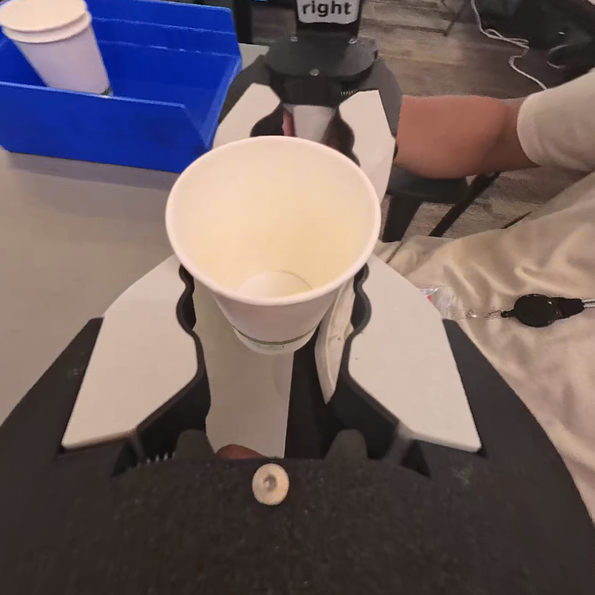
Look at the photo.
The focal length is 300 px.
lens-to-point x=120, y=29 distance: 14.8 inches
range to point x=237, y=178: 5.7 inches
more distant: point x=248, y=80 or point x=50, y=102: point x=50, y=102
Euclidean distance point x=120, y=29 to point x=433, y=270: 21.3 inches
camera depth of point x=361, y=447: 2.4 inches
sensor-to-point x=433, y=270 distance: 15.5 inches
